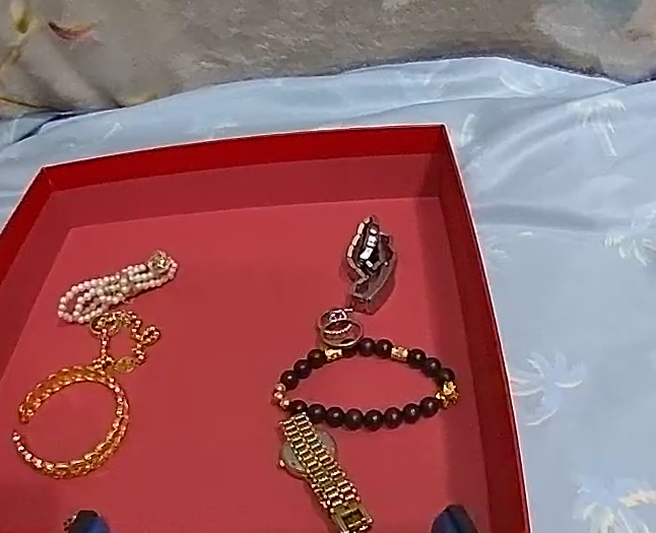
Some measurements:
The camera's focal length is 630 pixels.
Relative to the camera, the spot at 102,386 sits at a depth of 28.3 cm.
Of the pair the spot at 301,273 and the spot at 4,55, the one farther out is the spot at 4,55.
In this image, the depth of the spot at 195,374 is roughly 28.5 cm.
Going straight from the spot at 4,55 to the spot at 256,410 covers 39.5 cm.
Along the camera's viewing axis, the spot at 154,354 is 29.6 cm out.
